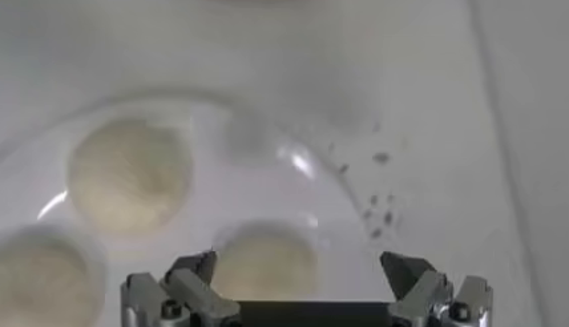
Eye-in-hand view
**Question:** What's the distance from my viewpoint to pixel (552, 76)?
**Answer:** About 42.2 cm.

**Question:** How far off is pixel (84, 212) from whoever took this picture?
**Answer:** About 30.7 cm.

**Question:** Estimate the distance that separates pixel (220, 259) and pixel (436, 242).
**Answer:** About 19.9 cm.

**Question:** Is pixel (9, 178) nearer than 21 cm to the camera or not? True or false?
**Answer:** False.

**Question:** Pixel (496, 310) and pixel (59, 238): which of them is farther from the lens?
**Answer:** Pixel (496, 310).

